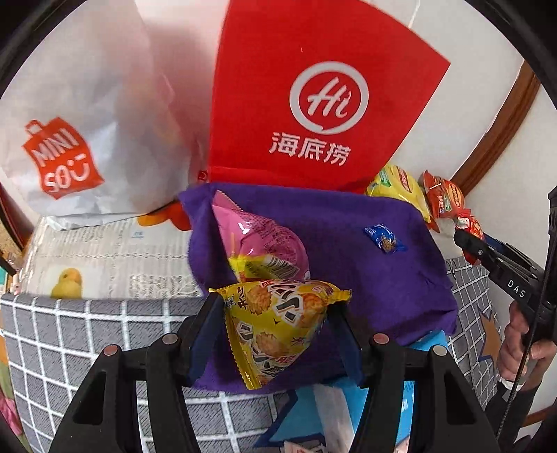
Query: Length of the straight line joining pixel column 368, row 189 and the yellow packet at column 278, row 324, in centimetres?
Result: 29.3 centimetres
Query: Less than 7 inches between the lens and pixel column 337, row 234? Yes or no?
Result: no
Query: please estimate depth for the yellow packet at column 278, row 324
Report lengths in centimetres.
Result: 8.9 centimetres
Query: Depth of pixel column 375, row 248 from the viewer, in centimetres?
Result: 28.0 centimetres
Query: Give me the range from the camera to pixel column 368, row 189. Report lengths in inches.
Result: 12.3 inches
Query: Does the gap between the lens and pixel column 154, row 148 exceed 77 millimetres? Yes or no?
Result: yes
